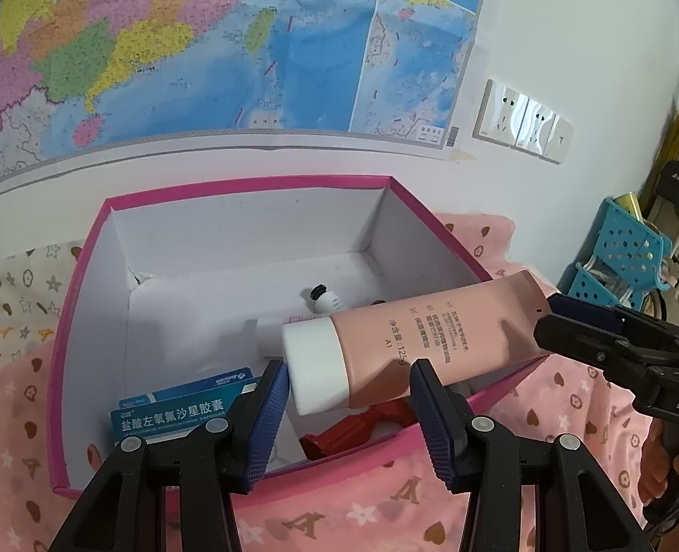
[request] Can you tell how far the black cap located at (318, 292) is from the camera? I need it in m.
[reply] Estimated at 0.287m.
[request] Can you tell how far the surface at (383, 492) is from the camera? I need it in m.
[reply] Estimated at 0.177m.
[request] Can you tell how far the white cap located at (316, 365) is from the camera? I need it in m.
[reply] Estimated at 0.116m.
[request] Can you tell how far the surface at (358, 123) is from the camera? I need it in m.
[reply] Estimated at 0.294m.
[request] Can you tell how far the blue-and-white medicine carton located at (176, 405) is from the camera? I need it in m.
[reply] Estimated at 0.156m.
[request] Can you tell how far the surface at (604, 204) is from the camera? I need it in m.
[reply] Estimated at 0.569m.
